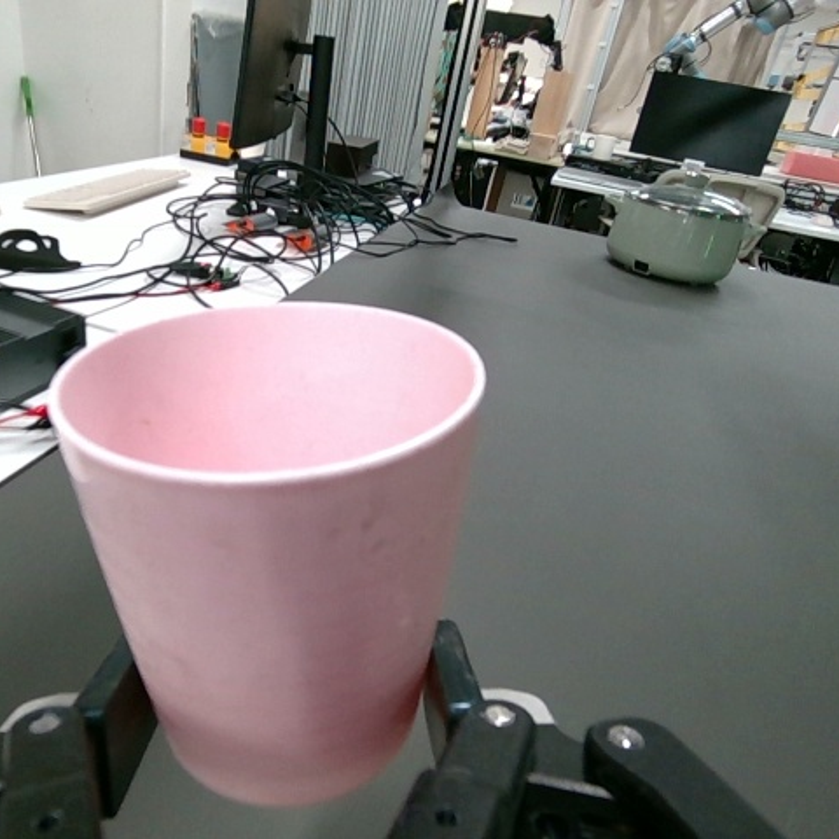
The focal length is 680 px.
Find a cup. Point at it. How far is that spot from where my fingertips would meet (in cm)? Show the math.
Where the fingertips would meet: pixel (293, 683), depth ≈ 16.4 cm
Cup: pixel (266, 458), depth ≈ 15.1 cm
Ahead = object depth − fingertip depth = 15.1 − 16.4 = -1.3 cm
Right of the fingertips ≈ -0.5 cm
Down from the fingertips ≈ -5.5 cm
Total distance = √(ahead² + right² + down²) = √((-1.3)² + (-0.5)² + (-5.5)²) = 5.7 cm
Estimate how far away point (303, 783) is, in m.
0.123
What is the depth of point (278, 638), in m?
0.099
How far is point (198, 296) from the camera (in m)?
0.900
